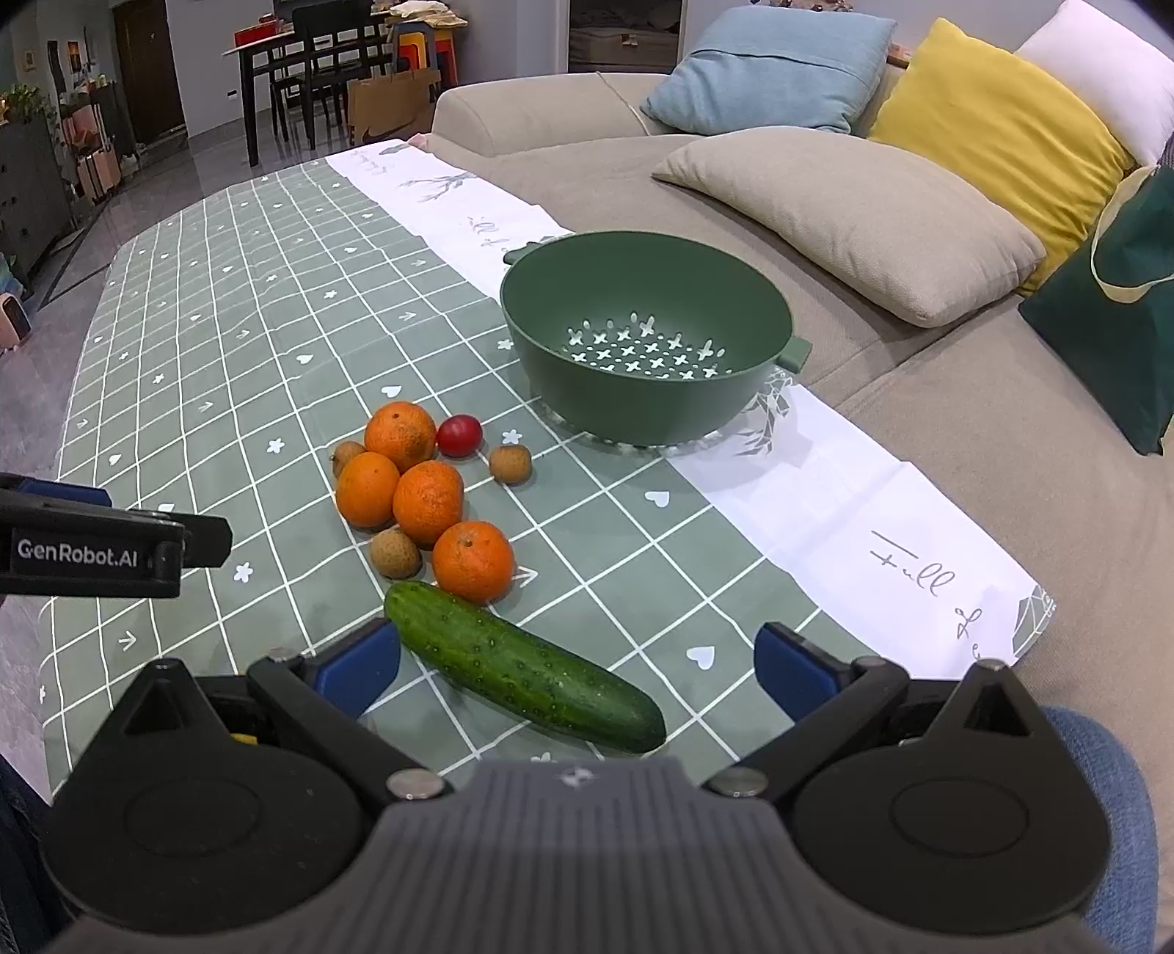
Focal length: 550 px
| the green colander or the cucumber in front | cucumber |
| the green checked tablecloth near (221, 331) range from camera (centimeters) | 45.9 |
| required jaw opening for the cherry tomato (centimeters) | 3.0 |
